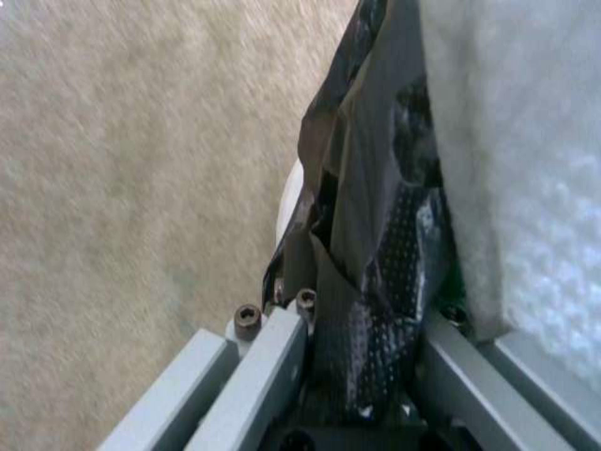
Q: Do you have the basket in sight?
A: No.
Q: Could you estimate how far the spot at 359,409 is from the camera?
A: 7.4cm.
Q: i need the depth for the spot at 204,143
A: 36.5cm.
